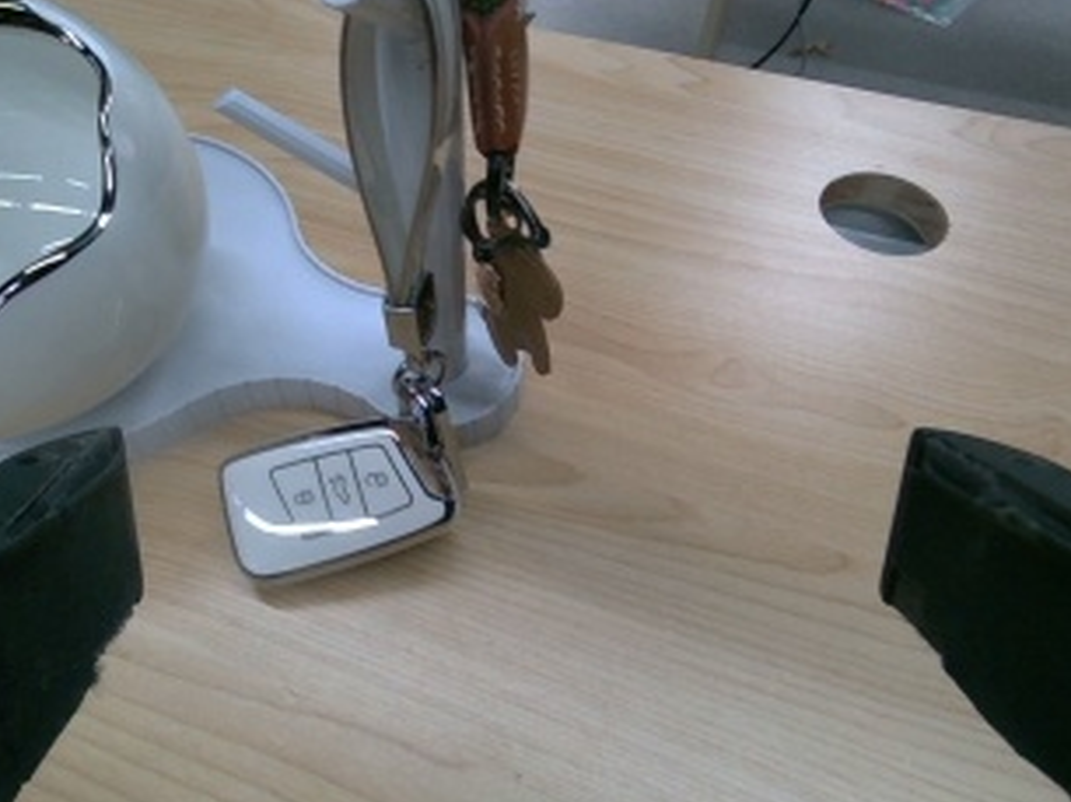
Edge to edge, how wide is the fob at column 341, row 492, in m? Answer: Roughly 0.038 m
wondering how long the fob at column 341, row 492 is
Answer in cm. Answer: Roughly 6.6 cm
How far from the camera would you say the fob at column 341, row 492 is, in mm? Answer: Roughly 217 mm
